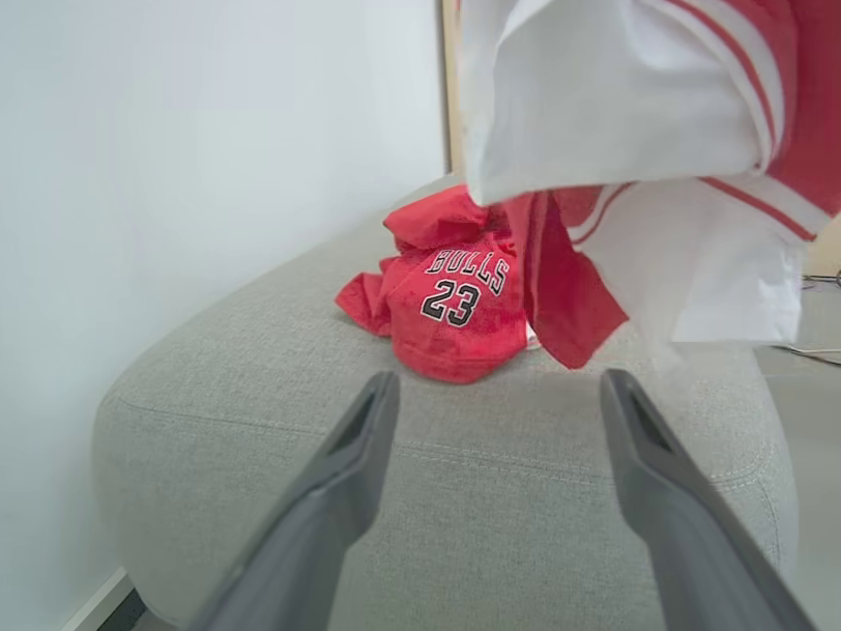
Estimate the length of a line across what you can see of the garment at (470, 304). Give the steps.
Real size ≈ 12.7 cm
Endpoints: (396, 239), (520, 349)
Size in pixels = sqrt((520 - 396)^2 + (349 - 239)^2) = 166 px
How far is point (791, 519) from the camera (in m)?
0.33
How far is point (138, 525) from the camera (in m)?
0.38
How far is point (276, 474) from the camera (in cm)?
34.3
